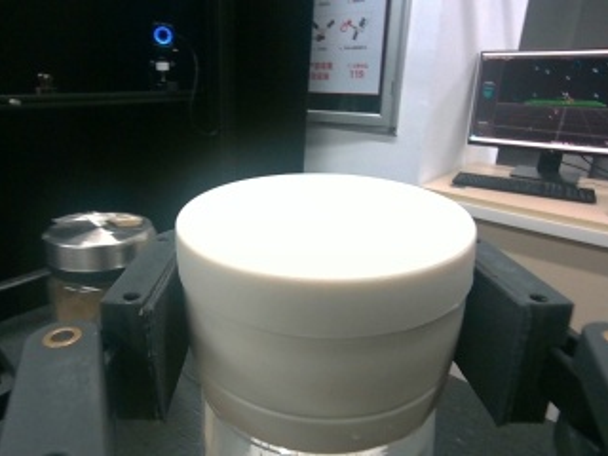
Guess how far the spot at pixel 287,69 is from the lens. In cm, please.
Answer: 147.9cm
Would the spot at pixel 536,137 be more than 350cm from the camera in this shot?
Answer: nope
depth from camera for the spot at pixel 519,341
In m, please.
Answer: 0.070m
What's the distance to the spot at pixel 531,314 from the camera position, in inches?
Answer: 2.7in
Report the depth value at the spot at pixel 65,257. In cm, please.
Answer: 19.2cm
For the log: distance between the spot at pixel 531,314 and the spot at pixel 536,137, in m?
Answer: 1.703m
